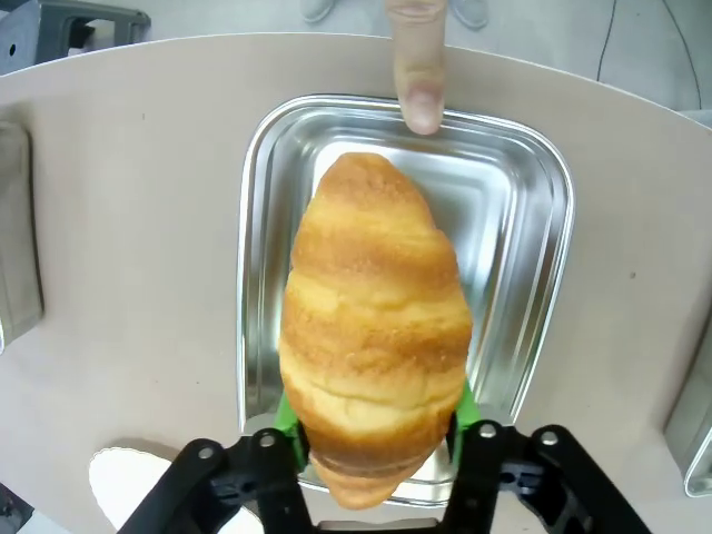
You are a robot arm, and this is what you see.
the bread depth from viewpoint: 0.100 meters
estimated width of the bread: 0.054 meters
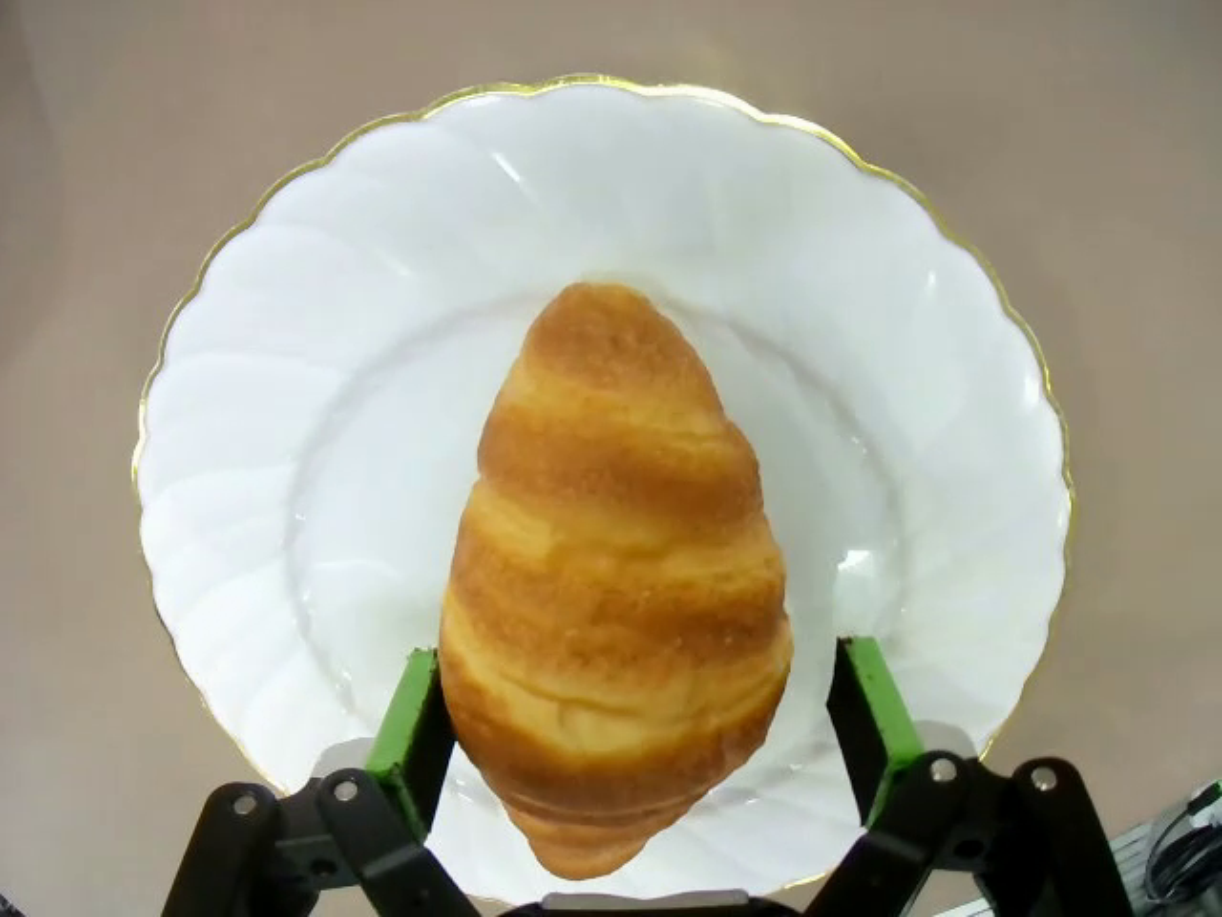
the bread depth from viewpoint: 0.107 meters
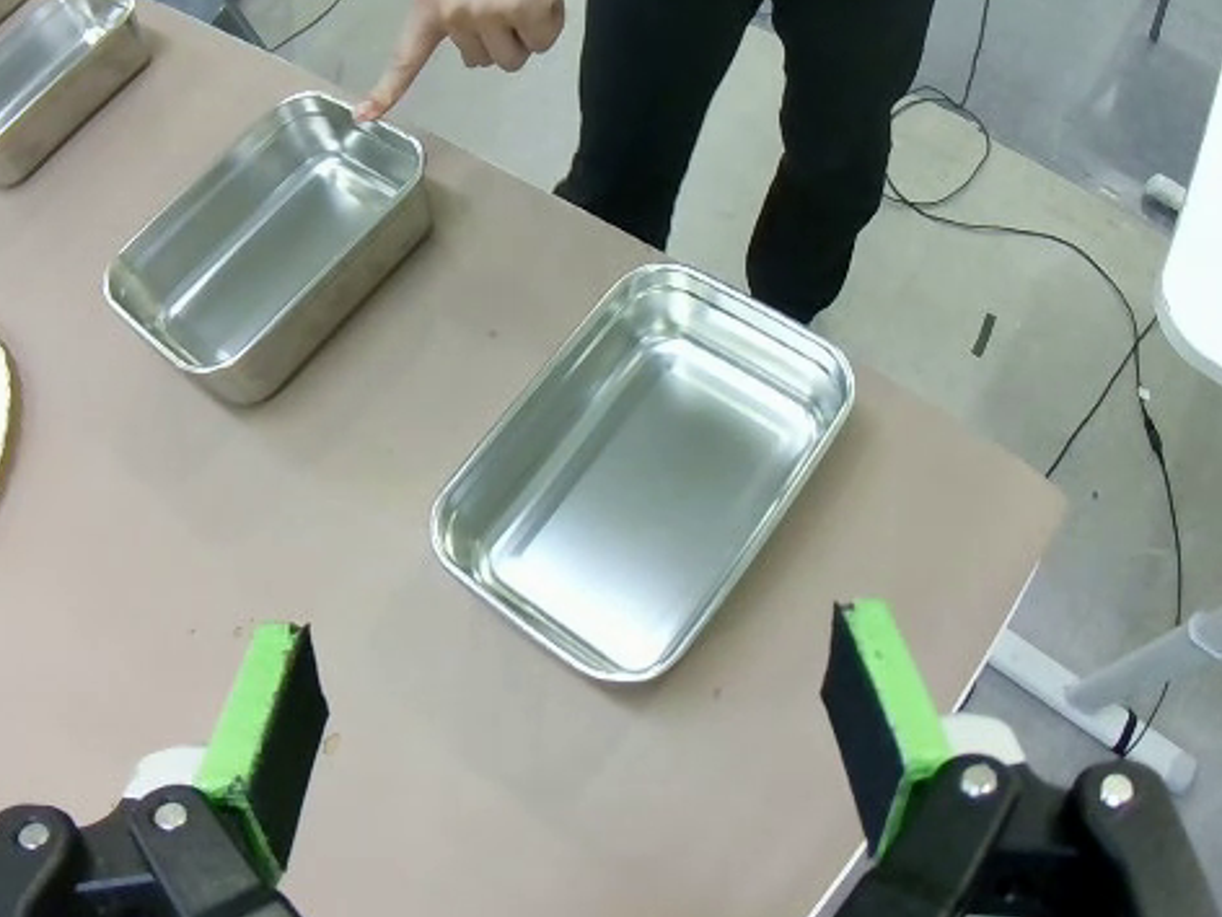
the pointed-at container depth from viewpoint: 0.570 meters
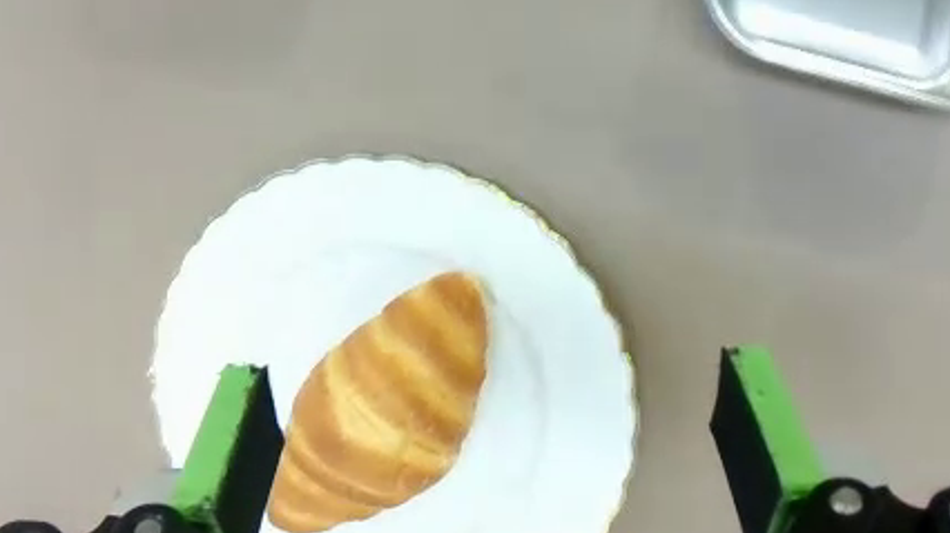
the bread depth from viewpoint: 0.303 meters
